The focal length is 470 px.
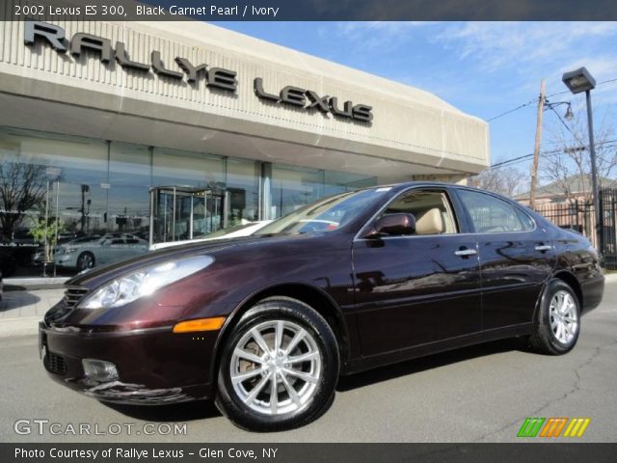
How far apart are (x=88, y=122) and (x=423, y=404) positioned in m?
9.72

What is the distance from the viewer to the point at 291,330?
2.90 meters

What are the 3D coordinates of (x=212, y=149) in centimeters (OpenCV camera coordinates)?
(-265, -225, 1305)

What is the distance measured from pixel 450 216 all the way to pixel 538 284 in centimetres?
112

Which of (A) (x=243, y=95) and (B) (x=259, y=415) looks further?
(A) (x=243, y=95)

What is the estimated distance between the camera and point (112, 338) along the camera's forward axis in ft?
8.19

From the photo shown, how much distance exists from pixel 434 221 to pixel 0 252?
1084 cm

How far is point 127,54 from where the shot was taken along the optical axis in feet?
31.1

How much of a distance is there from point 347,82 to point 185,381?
38.5ft

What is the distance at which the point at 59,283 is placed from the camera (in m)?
11.4

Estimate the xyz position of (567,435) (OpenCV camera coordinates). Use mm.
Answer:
(1549, 1220, 2822)

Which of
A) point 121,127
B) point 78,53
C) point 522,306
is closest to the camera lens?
point 522,306

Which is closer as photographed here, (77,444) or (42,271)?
(77,444)

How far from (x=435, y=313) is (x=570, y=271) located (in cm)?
207

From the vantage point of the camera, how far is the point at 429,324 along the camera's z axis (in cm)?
345

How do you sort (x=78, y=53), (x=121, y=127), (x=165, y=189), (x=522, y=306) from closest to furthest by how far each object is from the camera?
(x=522, y=306) < (x=78, y=53) < (x=121, y=127) < (x=165, y=189)

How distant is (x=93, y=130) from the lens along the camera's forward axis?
36.1 ft

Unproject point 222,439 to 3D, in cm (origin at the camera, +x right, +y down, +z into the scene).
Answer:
(-50, 120, 272)

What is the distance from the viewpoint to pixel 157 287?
263 cm

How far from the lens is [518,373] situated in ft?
13.1

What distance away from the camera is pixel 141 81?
379 inches

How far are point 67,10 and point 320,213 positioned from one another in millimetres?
8057

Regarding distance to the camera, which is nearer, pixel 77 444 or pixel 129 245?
pixel 77 444
